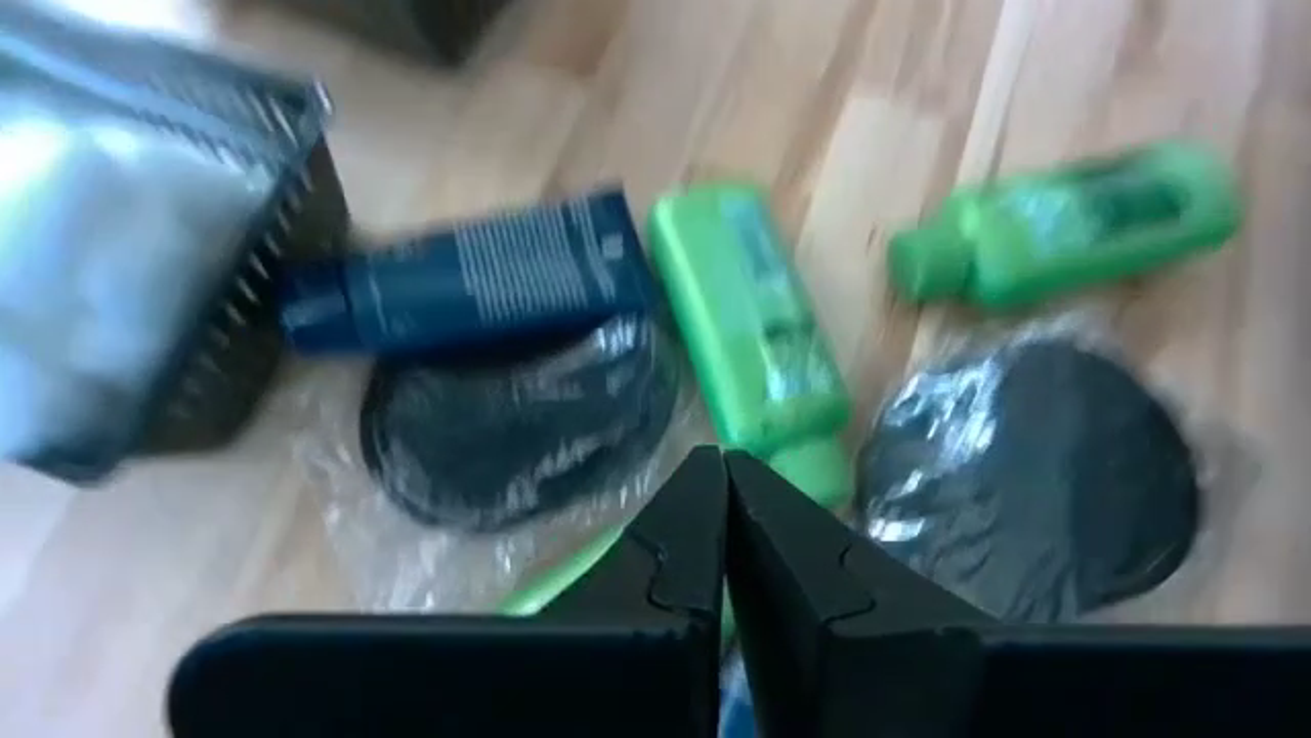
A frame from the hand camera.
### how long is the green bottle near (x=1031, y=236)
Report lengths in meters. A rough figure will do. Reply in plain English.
The span of the green bottle near (x=1031, y=236) along its longest direction is 0.10 m.

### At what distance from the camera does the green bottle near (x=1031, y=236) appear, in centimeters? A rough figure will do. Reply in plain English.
The camera sees the green bottle near (x=1031, y=236) at a depth of 19 cm.

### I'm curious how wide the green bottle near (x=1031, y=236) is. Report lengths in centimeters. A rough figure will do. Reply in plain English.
Edge to edge, the green bottle near (x=1031, y=236) spans 4 cm.

